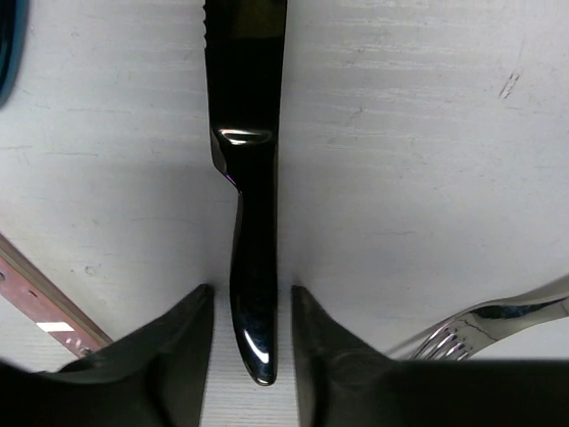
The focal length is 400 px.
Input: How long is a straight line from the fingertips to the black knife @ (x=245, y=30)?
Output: ~8.8 cm
